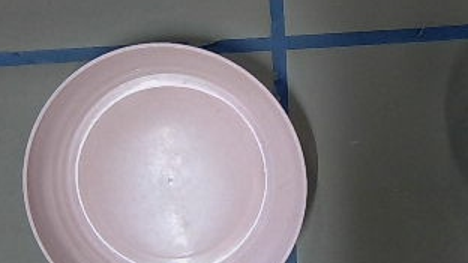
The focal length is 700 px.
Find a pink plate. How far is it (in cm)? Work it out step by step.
Location: (167, 181)
Opposite edges: (23, 184), (306, 184)
Size in pixels = 306 - 23 = 283 px
Actual size ≈ 20.5 cm
Distance = focal length * actual size / size in pixels = 700 * 20.5 / 283 = 50.7 cm
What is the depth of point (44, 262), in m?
0.53
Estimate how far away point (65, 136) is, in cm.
50.6
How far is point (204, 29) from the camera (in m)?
0.50
